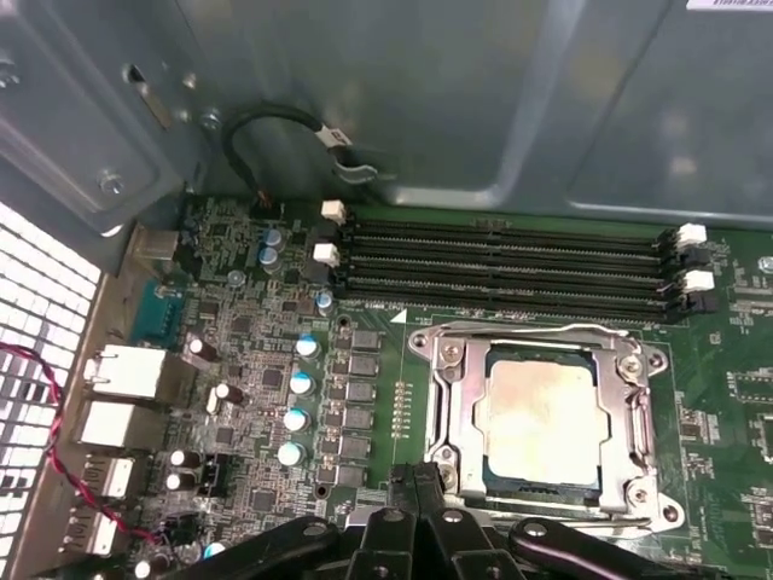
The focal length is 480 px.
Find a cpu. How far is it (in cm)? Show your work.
Pixel: (540, 417)
Edge pixels: (474, 419), (608, 425)
Apparent span = √((608 - 474)² + (425 - 419)²) = 134 px
Actual span ≈ 4.9 cm
Distance = focal length · actual span / apparent span = 480 · 4.9 / 134 = 17.6 cm
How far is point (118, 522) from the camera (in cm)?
14.9
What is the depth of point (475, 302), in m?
0.20
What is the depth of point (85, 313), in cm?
16.4
